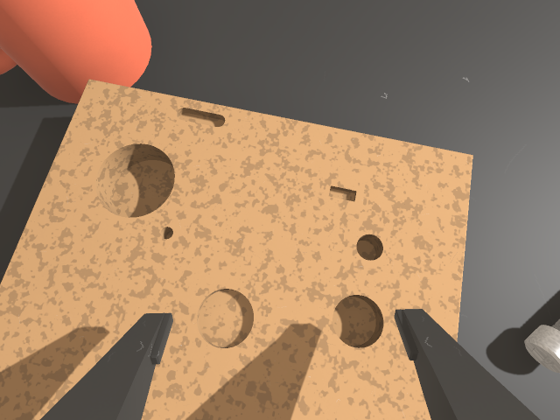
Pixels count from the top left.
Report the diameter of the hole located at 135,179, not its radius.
about 1.4 inches
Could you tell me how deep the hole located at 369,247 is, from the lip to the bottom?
about 0.5 inches
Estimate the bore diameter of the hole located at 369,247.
about 0.4 inches
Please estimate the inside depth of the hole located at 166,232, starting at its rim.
about 0.3 inches
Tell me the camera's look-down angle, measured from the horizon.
about 74 deg
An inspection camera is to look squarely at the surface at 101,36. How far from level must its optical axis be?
about 0 deg
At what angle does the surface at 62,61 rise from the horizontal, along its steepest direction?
about 90 deg
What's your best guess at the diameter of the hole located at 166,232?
about 0.2 inches
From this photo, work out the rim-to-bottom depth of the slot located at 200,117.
about 0.2 inches
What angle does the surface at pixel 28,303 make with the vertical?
about 90 deg
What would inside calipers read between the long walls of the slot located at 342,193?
about 0.2 inches
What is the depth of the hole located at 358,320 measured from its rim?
about 0.5 inches
